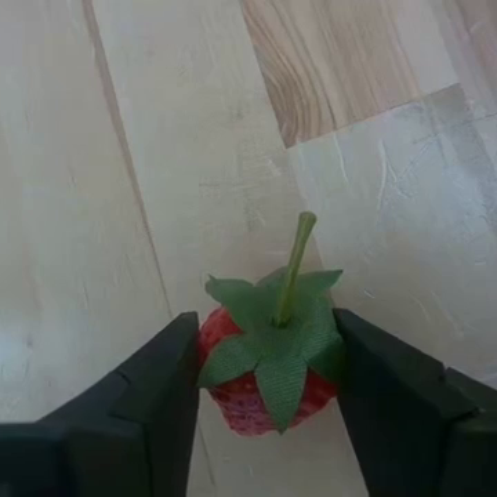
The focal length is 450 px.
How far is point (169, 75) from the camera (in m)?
0.130
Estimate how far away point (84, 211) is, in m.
0.137
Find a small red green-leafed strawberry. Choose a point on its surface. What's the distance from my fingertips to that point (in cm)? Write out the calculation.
Where the fingertips would meet: pixel (267, 327), depth ≈ 10.9 cm
Small red green-leafed strawberry: pixel (271, 344), depth ≈ 8.8 cm
Forward = object depth - fingertip depth = 8.8 - 10.9 = -2.1 cm
Right of the fingertips ≈ -0.1 cm
Down from the fingertips ≈ 0.0 cm
Distance = √(forward² + right² + down²) = √((-2.1)² + (-0.1)² + 0.0²) = 2.1 cm
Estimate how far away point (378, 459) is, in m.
0.079
